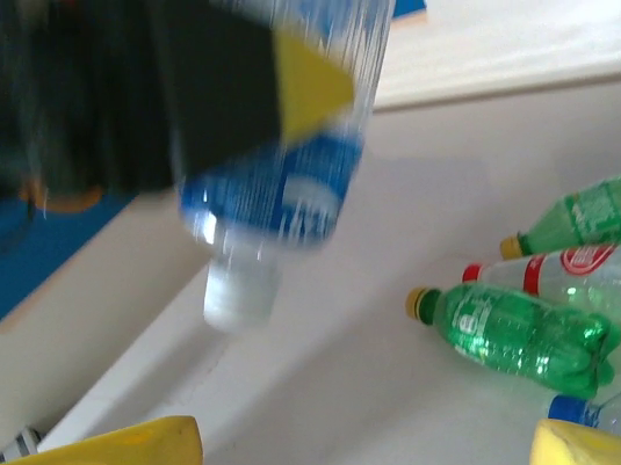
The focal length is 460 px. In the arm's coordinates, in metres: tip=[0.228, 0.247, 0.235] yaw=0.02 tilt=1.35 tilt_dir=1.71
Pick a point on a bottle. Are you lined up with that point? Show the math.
Bottle: pixel (510, 331)
Spot straight below the gripper: below the image
Error right in the image ≈ 0.023 m
Error up in the image ≈ 0.156 m
Image right, in the arm's axes = (cos(yaw), sin(yaw)) = (cos(0.02), sin(0.02)) = (1.000, 0.020)
Image up, in the arm's axes = (-sin(yaw), cos(yaw)) = (-0.020, 1.000)
Move = error right × image right + error up × image up = 0.023 × (1.000, 0.020) + 0.156 × (-0.020, 1.000) = (0.020, 0.156) m
Target = tip + move = (0.228, 0.247) + (0.020, 0.156) = (0.248, 0.403) m
Length of the move = √(0.020² + 0.156²) = 0.157 m
Lined up (within 0.02 m)? 0.157 ≥ 0.02, so no
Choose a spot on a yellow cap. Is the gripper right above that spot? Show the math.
Yellow cap: pixel (510, 246)
Spot straight below the gripper: below the image
Error right in the image ≈ 0.043 m
Error up in the image ≈ 0.262 m
Image right, in the arm's axes = (cos(yaw), sin(yaw)) = (cos(0.02), sin(0.02)) = (1.000, 0.020)
Image up, in the arm's axes = (-sin(yaw), cos(yaw)) = (-0.020, 1.000)
Move = error right × image right + error up × image up = 0.043 × (1.000, 0.020) + 0.262 × (-0.020, 1.000) = (0.038, 0.263) m
Target = tip + move = (0.228, 0.247) + (0.038, 0.263) = (0.266, 0.510) m
Length of the move = √(0.038² + 0.263²) = 0.266 m
Lined up (within 0.02 m)? 0.266 ≥ 0.02, so no
